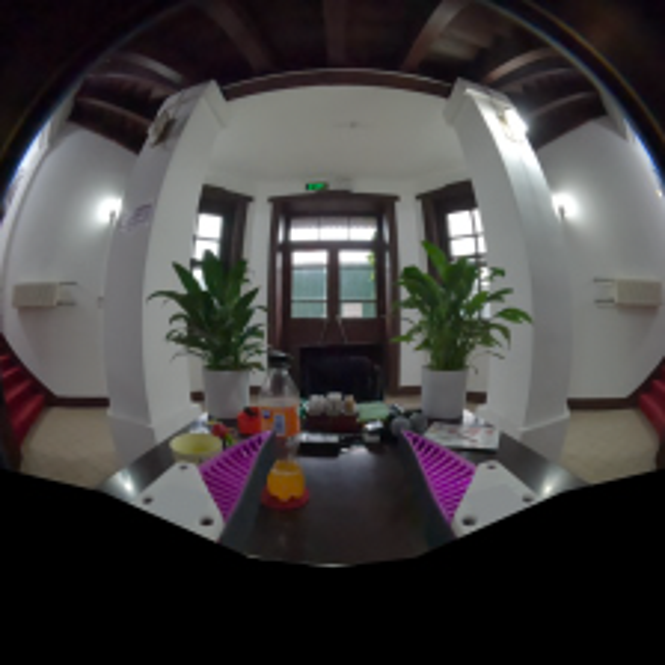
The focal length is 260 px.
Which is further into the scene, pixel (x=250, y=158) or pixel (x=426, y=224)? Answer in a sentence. Of pixel (x=250, y=158) and pixel (x=426, y=224), the one with the larger depth is pixel (x=426, y=224).
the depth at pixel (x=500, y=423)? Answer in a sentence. The range from the camera to pixel (x=500, y=423) is 1.26 m.
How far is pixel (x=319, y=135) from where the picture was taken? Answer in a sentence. The depth of pixel (x=319, y=135) is 2.45 m.
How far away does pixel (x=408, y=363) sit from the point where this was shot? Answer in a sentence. The depth of pixel (x=408, y=363) is 3.66 m.
